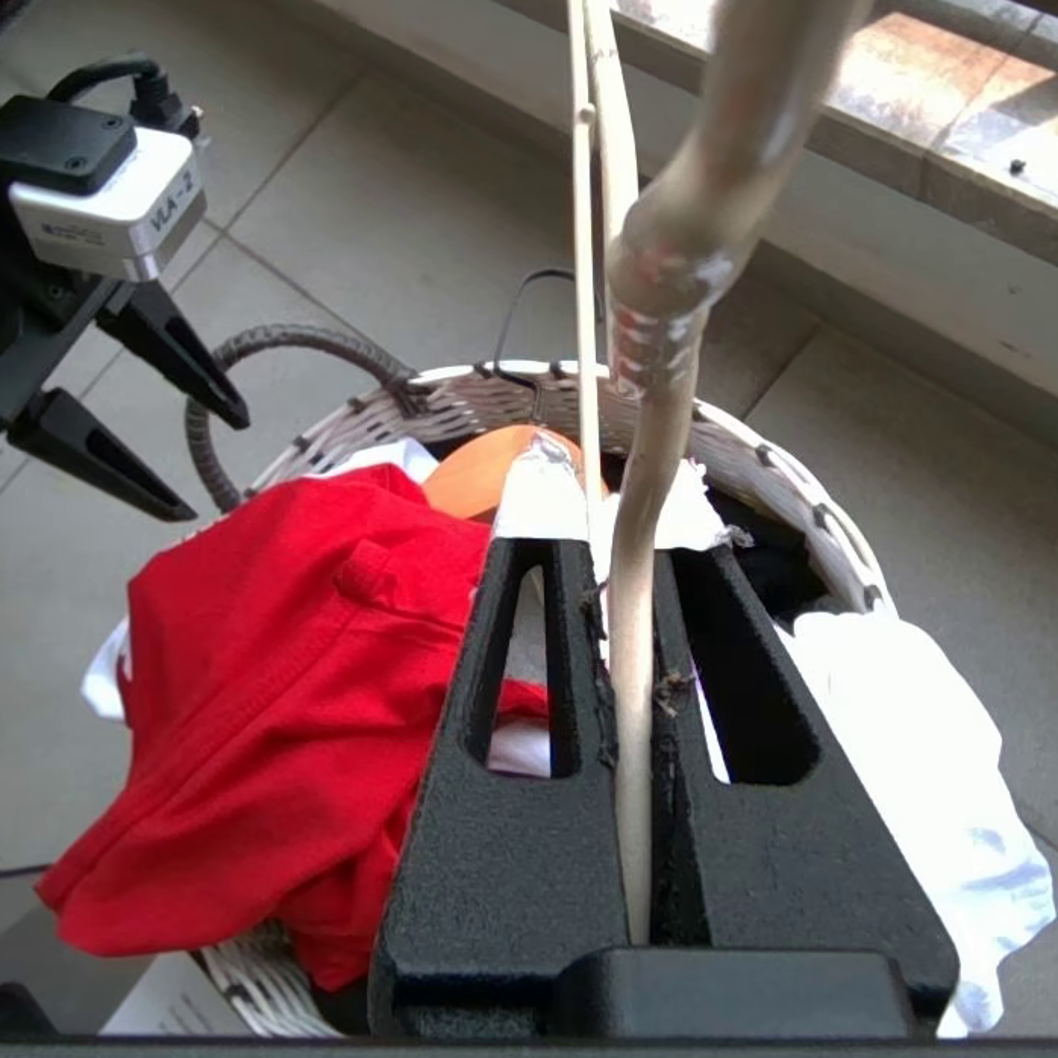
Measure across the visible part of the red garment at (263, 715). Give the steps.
Physical size ≈ 19.5 cm
Opposite edges: (197, 946), (331, 479)
Size in pixels = √((331 − 197)² + (946 − 479)²) = 486 px
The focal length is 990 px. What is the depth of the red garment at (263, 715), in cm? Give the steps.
Depth = focal length × physical size ÷ size in pixels = 990 × 19.5 ÷ 486 = 39.7 cm
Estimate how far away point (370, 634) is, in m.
0.381
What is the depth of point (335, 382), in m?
0.940
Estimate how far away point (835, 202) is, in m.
0.623
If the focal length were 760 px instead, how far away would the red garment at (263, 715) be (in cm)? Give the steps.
Depth = focal length × physical size ÷ size in pixels = 760 × 19.5 ÷ 486 = 30.5 cm
